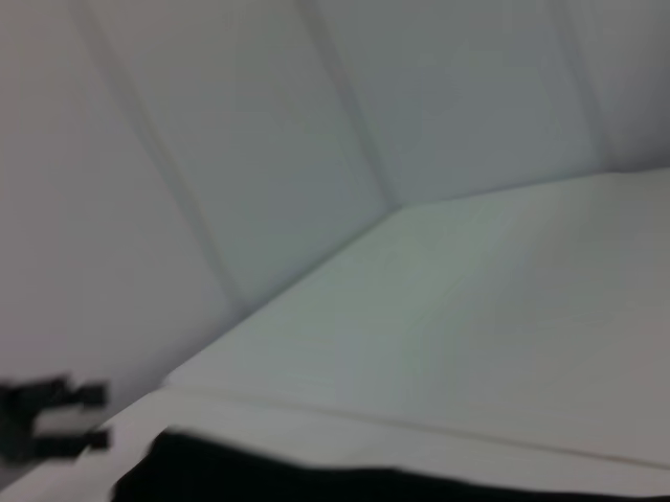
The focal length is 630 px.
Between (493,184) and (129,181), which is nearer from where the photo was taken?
(129,181)

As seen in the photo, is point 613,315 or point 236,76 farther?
point 236,76

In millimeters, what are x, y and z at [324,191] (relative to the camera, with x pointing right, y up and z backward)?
(-29, 102, -1054)

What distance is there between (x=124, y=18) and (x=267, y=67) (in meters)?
0.228

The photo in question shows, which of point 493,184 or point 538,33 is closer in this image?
point 538,33

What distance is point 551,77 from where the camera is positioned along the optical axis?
2.904 feet

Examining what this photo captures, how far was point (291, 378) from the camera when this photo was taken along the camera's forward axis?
67.8 cm

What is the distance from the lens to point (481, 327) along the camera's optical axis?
61.6 centimetres

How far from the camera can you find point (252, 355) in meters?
0.785

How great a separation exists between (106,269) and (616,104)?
703mm

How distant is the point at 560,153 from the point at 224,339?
0.553m

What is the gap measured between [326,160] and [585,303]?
0.576 m

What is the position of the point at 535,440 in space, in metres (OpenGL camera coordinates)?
(0.131, -0.128, -0.433)

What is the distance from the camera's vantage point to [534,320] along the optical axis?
0.591 m

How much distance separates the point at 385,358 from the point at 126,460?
11.11 inches

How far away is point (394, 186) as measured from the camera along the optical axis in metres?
1.137

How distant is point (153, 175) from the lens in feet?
2.831

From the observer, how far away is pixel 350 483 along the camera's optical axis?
46.1 centimetres

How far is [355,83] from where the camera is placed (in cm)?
107.2

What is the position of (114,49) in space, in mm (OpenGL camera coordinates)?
(-296, 266, -836)

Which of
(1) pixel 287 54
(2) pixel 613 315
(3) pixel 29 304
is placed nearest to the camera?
(2) pixel 613 315

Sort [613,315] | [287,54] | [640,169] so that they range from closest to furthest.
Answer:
1. [613,315]
2. [640,169]
3. [287,54]

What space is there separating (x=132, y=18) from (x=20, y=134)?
0.728 feet
